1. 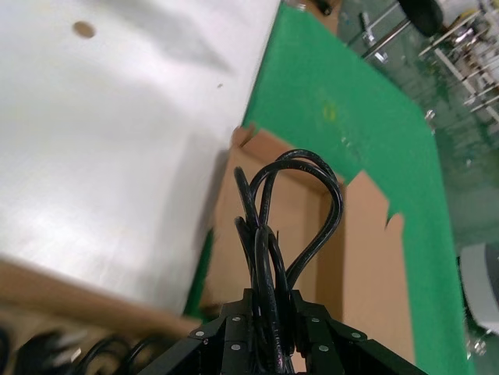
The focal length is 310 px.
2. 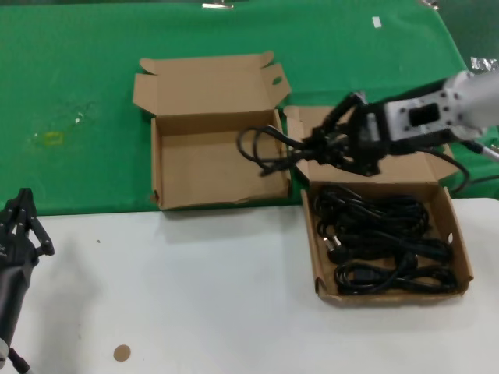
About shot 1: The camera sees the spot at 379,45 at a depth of 228.8 centimetres.
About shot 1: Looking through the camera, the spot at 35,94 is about 34.0 centimetres away.
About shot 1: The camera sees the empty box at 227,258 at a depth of 35.6 centimetres.
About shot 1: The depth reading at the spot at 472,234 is 283.2 centimetres.
